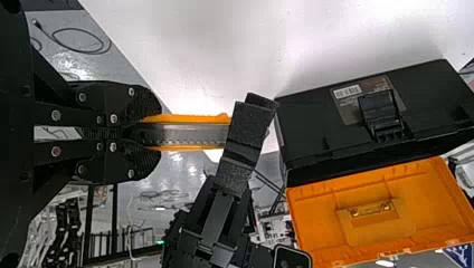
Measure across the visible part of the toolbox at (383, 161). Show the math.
True size ≈ 36.1 cm
Edges: (367, 77), (400, 252)
Size in pixels = sqrt((400 - 367)^2 + (252 - 77)^2) = 178 px
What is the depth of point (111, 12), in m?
0.26
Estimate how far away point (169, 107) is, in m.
0.44
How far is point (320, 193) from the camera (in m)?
0.58
